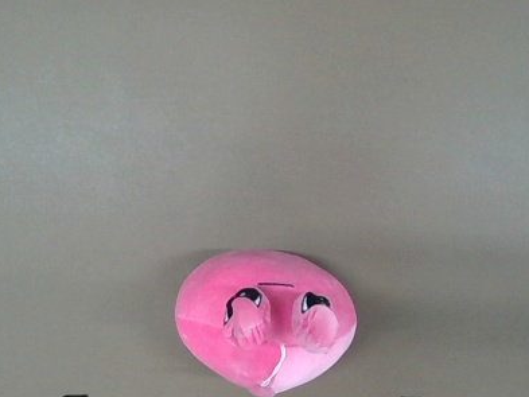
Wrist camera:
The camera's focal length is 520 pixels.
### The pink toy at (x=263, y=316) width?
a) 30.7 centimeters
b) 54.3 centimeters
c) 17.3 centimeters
c) 17.3 centimeters

